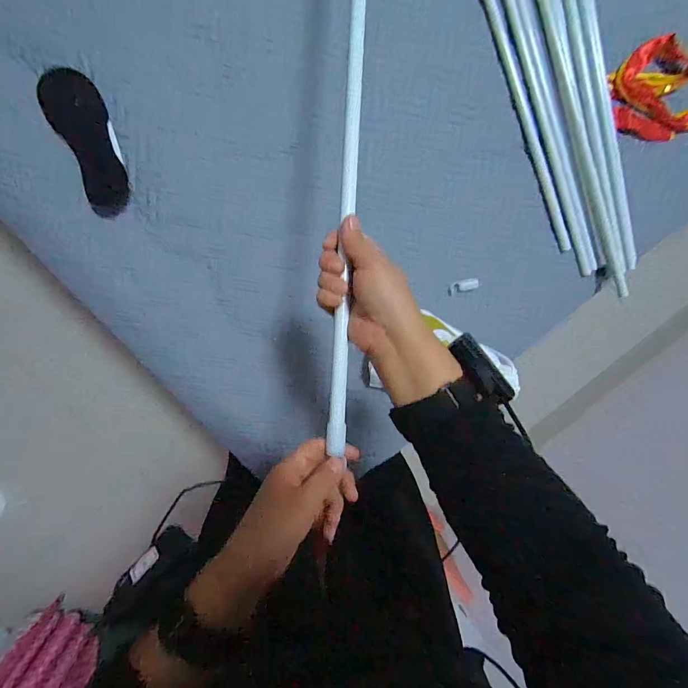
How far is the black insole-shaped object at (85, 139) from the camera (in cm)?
54.1
